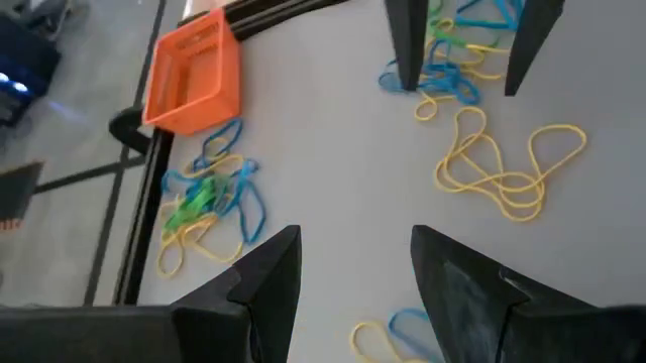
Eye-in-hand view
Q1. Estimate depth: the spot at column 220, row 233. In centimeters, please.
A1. 35.0

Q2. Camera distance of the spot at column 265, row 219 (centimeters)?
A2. 33.5

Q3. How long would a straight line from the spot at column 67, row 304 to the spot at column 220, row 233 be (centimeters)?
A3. 179.5

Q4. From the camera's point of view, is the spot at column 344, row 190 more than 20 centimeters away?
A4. yes

